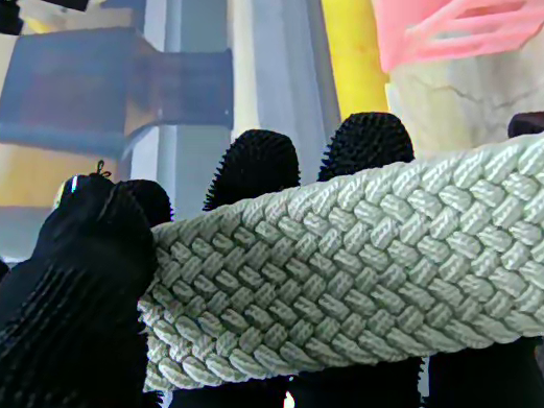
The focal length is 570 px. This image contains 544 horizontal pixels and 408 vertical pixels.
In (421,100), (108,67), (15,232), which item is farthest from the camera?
(108,67)

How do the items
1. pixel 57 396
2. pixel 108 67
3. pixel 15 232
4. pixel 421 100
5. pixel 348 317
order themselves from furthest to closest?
pixel 108 67 → pixel 421 100 → pixel 15 232 → pixel 348 317 → pixel 57 396

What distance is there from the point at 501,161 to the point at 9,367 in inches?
3.43

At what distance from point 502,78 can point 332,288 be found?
1.034ft

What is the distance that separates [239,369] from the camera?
108mm

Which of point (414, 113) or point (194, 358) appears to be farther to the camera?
point (414, 113)

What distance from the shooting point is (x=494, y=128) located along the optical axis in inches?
15.62

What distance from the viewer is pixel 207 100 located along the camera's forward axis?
0.61 m

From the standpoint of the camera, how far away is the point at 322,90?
0.64 meters

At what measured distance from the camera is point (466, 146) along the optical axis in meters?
0.45

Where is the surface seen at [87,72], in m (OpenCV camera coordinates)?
(-0.207, -0.147, 0.621)

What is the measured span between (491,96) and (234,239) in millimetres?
335

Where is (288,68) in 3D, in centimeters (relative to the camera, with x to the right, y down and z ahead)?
(1.6, -15.2, 65.2)

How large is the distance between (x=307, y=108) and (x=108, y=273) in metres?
0.56

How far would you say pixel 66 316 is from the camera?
0.07 m

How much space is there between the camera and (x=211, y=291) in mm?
108

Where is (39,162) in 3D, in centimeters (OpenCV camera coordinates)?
(-23.3, -4.2, 54.8)

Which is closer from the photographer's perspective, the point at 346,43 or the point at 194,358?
the point at 194,358

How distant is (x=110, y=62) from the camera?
634mm

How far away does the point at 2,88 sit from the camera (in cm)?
59.8

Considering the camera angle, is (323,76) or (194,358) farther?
(323,76)

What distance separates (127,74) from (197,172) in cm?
15.5

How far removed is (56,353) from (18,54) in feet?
2.13
